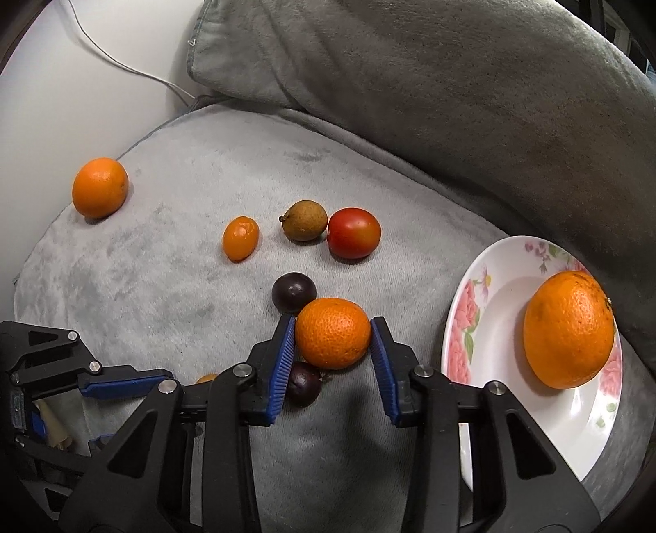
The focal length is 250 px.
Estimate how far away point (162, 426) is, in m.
0.05
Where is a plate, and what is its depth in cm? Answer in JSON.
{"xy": [492, 312], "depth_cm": 12.6}
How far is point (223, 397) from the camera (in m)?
0.06
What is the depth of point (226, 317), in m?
0.14
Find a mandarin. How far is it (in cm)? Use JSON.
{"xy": [333, 333], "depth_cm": 10.5}
